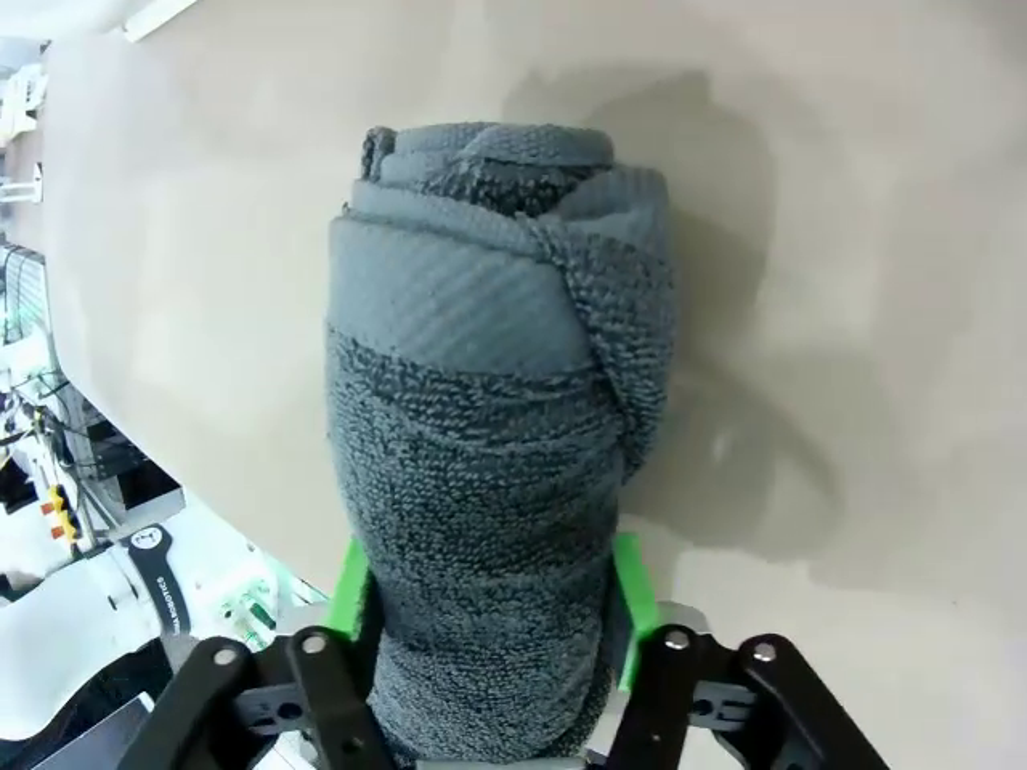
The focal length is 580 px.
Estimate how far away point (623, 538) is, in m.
0.133
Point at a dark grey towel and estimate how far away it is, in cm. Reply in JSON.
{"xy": [483, 483], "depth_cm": 10.1}
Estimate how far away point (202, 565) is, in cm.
53.4
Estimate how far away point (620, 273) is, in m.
0.093
